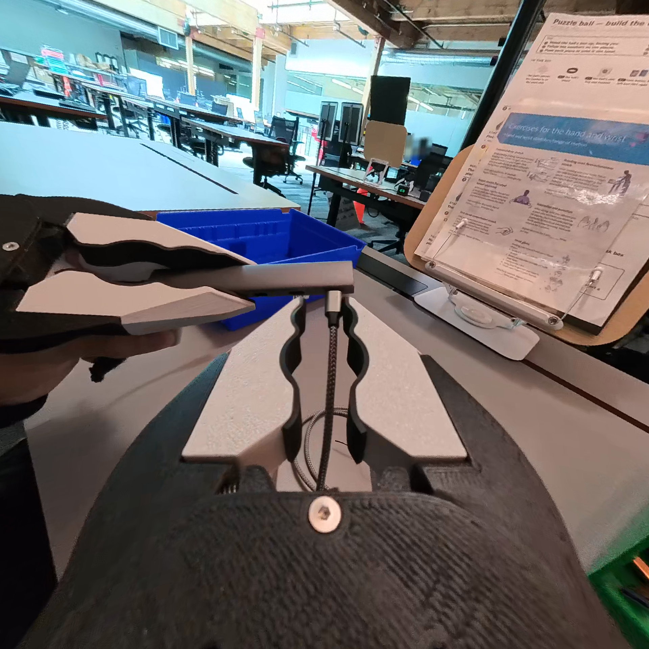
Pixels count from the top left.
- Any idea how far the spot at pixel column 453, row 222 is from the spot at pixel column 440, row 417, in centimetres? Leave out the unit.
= 49.2
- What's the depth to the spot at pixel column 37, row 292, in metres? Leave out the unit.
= 0.125
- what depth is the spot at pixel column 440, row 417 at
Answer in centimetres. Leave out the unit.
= 7.2
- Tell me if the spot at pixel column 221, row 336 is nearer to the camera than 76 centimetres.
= yes
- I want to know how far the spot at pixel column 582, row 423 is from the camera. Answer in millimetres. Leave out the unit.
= 379
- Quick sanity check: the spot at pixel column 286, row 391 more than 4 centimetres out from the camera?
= yes
